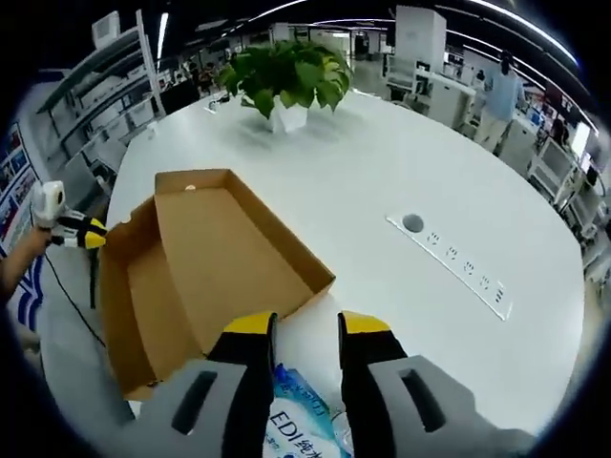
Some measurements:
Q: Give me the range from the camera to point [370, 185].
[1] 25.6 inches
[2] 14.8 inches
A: 2
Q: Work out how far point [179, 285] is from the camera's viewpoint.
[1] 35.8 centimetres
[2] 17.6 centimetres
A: 2
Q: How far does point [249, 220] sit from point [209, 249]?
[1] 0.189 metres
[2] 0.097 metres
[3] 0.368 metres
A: 2
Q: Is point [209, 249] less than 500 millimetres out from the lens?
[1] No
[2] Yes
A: 2
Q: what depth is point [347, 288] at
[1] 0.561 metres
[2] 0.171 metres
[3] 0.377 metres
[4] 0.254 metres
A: 4
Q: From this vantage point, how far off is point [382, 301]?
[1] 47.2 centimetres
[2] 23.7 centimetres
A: 2
